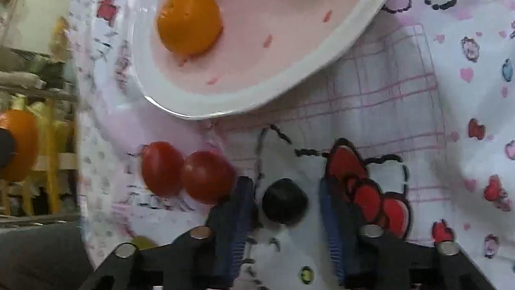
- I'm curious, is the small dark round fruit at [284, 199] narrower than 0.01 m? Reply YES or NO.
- NO
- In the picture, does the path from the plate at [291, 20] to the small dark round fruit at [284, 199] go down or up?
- down
